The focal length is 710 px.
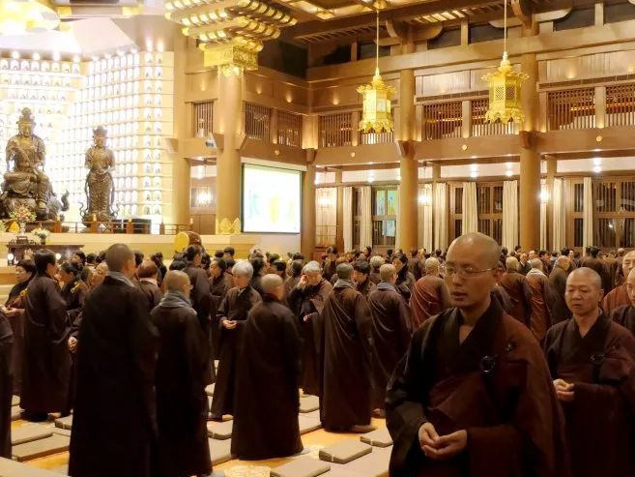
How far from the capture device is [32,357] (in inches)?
256

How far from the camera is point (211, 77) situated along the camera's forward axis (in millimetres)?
17867

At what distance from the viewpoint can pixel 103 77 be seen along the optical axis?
63.2ft

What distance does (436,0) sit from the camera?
656 inches

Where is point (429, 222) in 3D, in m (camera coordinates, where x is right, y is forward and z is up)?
(3.17, 19.76, 0.46)

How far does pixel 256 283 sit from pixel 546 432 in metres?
5.32

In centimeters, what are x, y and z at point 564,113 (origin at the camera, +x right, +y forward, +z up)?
(583, 1633, 294)

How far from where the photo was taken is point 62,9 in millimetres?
16039

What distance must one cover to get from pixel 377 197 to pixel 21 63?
1053 cm

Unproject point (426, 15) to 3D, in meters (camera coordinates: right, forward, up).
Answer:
(2.71, 17.33, 5.51)

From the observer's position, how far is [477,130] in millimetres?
17575

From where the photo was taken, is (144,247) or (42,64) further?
(42,64)

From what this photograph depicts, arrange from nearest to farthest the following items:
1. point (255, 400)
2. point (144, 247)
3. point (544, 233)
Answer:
point (255, 400) < point (144, 247) < point (544, 233)

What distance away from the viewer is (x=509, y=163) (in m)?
18.4

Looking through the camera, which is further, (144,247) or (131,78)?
(131,78)

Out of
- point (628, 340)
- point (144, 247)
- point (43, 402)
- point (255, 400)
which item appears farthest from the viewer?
point (144, 247)

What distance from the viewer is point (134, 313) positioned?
410 cm

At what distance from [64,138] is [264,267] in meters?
13.9

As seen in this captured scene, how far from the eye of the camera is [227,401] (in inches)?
248

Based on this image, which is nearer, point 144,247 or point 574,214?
point 144,247

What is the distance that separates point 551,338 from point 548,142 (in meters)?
13.7

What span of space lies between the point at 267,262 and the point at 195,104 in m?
9.41

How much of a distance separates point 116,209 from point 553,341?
16542 mm
